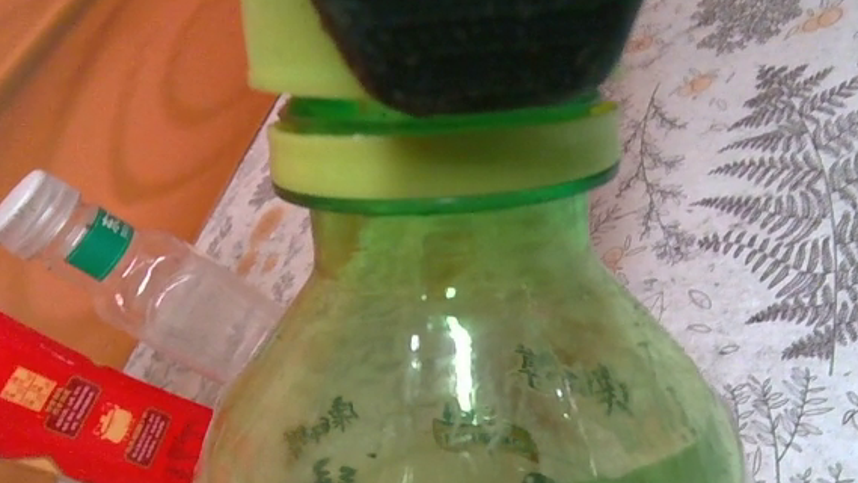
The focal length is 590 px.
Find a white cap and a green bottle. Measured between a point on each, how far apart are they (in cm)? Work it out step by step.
White cap: at (38, 206), depth ≈ 26.3 cm
Green bottle: at (471, 482), depth ≈ 5.8 cm
Difference across the image ≈ 21.1 cm
Depth difference = 26.3 − 5.8 = 20.5 cm
Total distance = √(difference across the image² + depth difference²) = √(21.1² + 20.5²) = 29.4 cm
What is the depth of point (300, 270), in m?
0.426
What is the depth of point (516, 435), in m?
0.060
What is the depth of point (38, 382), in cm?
26.7
